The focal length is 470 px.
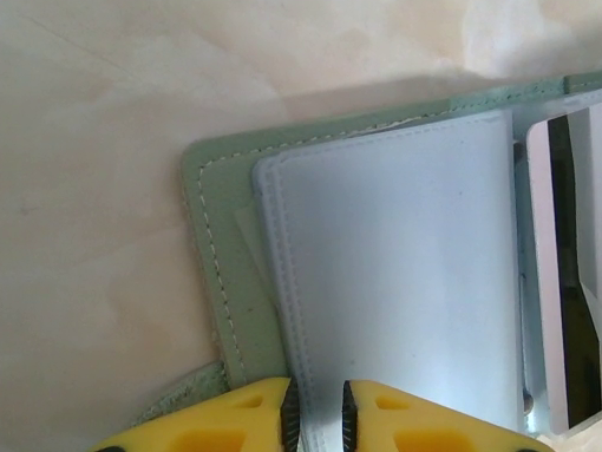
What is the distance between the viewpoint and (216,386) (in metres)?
0.09

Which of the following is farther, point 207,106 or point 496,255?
point 496,255

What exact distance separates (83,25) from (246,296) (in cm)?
5.3

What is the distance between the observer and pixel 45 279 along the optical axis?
76mm

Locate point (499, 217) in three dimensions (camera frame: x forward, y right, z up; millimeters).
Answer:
(104, 45, 2)

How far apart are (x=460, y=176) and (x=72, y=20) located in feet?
0.25

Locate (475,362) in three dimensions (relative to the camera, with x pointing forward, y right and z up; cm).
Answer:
(10.8, 4.1, -3.2)

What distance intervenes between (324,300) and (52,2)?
67mm

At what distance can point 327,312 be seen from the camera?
0.303 feet

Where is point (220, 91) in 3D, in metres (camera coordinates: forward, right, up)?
(0.083, -0.014, 0.024)

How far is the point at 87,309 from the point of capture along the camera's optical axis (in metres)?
0.08

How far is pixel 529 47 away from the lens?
11.5cm

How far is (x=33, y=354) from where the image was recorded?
0.08 meters

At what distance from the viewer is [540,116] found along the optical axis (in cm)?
10.3

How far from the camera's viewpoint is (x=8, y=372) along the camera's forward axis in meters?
0.07

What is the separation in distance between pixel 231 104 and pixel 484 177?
56 millimetres

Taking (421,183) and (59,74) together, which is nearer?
(59,74)

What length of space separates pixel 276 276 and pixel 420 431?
0.120 ft

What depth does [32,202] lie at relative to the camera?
0.241 ft

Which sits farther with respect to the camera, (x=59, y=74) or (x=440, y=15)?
(x=440, y=15)

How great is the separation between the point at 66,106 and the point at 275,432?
5.9 cm
